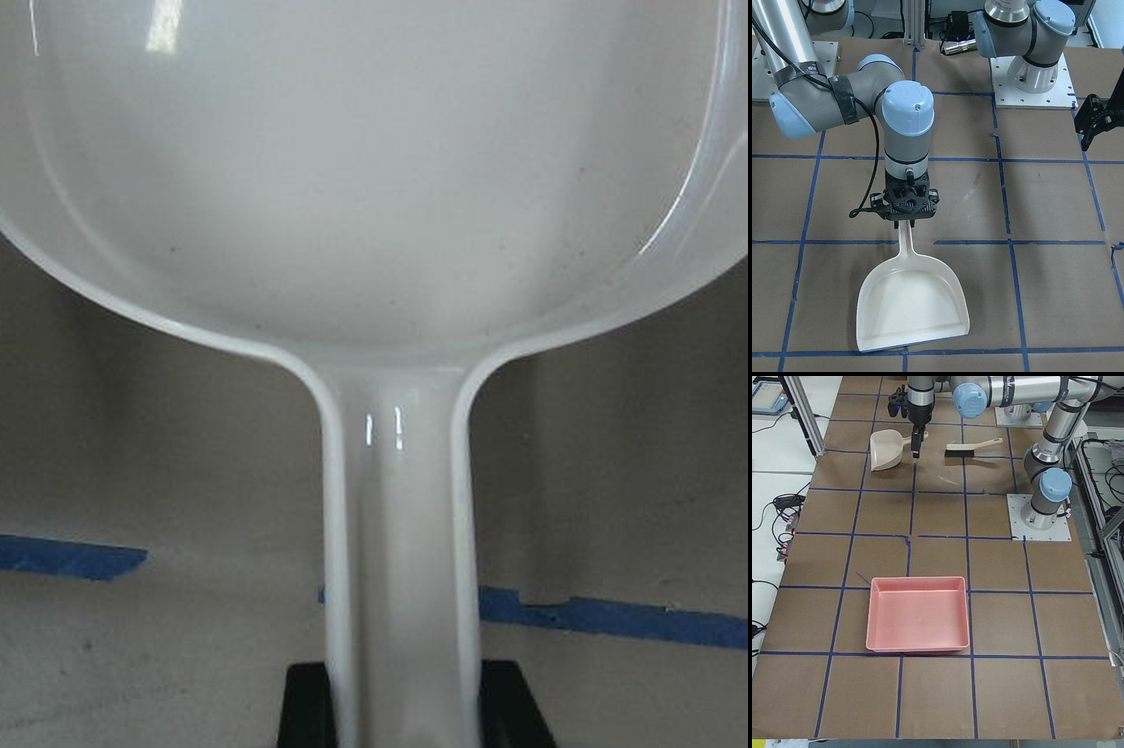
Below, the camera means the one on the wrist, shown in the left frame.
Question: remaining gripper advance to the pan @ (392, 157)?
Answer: Roughly 89 mm

